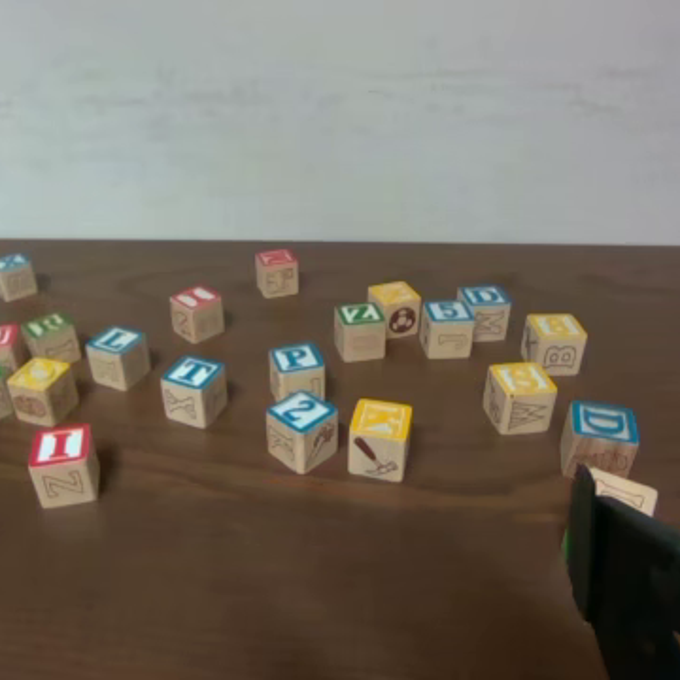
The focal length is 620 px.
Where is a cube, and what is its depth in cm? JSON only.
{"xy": [303, 418], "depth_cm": 33.5}
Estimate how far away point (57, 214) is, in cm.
65.3
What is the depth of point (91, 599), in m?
0.28
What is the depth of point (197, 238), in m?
0.64
